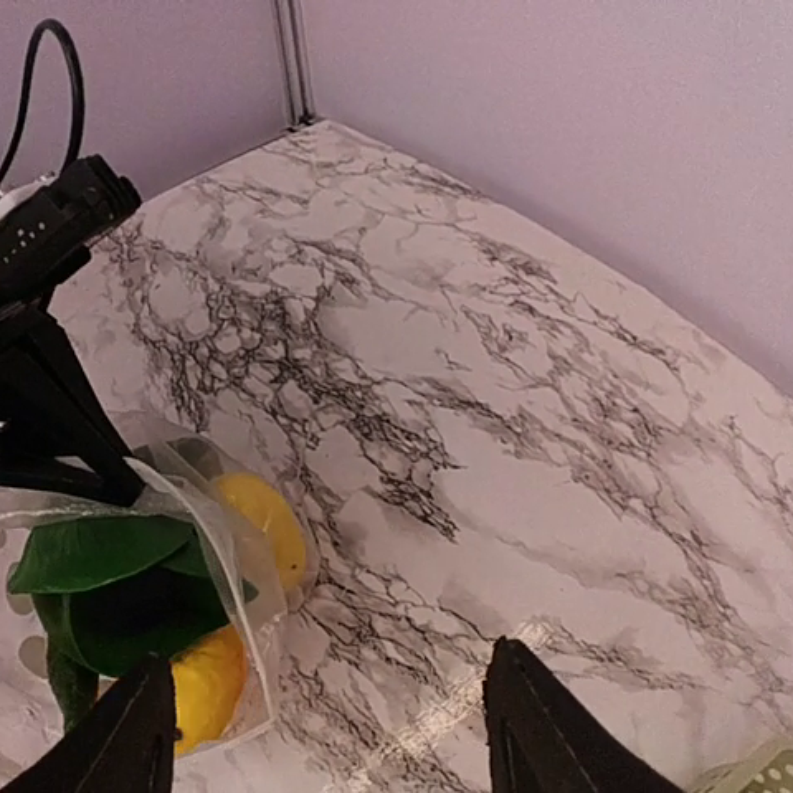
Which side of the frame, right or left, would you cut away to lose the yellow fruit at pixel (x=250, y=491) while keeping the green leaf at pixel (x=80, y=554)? Right
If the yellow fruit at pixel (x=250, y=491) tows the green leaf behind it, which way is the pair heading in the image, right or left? Right
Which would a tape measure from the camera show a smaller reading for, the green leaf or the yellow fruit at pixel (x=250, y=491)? The green leaf
